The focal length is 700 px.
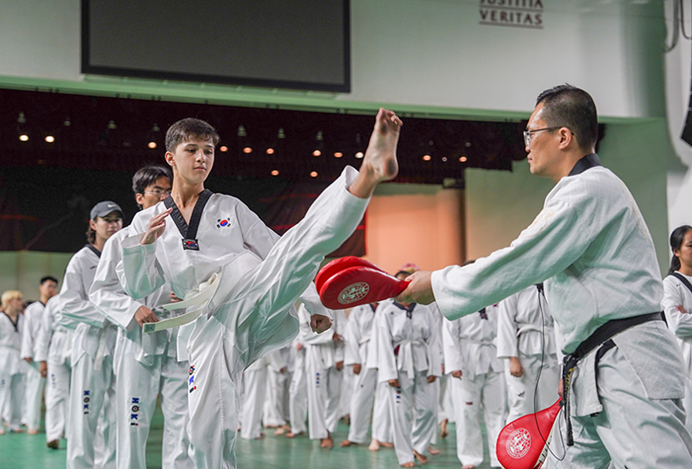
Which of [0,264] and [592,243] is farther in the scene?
[0,264]

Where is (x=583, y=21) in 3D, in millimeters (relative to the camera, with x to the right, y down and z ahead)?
(2693, -2410, 7898)

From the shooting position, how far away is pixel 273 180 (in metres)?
9.65

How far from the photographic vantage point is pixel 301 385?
26.8 feet

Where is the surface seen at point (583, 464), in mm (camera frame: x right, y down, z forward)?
(718, 696, 2115)

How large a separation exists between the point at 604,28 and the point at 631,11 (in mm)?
434

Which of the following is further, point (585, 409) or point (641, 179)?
point (641, 179)

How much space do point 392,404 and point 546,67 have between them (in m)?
4.07

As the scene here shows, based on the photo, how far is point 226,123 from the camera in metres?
8.45

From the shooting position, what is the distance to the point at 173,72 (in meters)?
6.39

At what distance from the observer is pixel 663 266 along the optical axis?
27.5 ft

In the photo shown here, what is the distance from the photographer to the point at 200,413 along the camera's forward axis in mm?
2715

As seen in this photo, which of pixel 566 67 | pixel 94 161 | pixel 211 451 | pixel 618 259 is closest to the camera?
pixel 618 259

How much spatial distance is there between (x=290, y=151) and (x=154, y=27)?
9.66 ft

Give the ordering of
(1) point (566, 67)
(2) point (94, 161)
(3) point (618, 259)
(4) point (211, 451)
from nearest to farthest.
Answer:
(3) point (618, 259) < (4) point (211, 451) < (1) point (566, 67) < (2) point (94, 161)

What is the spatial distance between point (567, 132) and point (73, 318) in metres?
3.49

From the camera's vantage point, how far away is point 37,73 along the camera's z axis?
631 cm

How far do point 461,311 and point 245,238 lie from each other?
141 cm

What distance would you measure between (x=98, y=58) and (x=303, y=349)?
408cm

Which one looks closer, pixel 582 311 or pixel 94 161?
pixel 582 311

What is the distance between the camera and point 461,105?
7516 millimetres

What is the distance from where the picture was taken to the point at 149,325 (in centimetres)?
314

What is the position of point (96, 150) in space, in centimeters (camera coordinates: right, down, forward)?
(-307, -103, 859)
